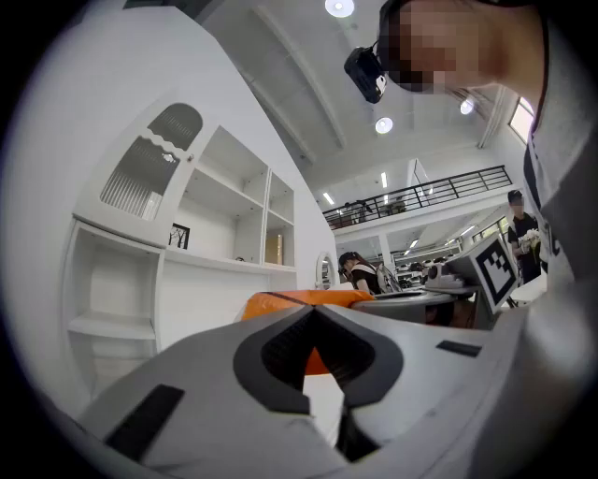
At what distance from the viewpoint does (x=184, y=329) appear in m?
0.455

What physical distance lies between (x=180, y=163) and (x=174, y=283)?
492 mm

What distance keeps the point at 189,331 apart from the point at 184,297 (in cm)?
16.1

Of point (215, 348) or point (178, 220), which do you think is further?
point (178, 220)

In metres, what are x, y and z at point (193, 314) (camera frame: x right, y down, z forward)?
(-0.512, 0.353, 0.515)

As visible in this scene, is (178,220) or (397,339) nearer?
(397,339)

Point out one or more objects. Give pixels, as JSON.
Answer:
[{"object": "pack", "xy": [299, 298]}]

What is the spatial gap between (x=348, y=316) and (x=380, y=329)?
0.022 metres

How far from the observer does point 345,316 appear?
8.0cm

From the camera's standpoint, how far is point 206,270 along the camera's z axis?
2.072ft

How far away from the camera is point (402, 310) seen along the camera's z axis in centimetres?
9.7

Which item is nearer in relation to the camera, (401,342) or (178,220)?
(401,342)

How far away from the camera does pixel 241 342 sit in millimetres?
54

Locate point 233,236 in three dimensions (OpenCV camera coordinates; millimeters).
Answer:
(-432, -20, 814)

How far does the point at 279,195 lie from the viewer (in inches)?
43.31

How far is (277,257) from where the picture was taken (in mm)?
891

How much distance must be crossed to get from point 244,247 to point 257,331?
27.70 inches

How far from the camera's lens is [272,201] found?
111.3 cm
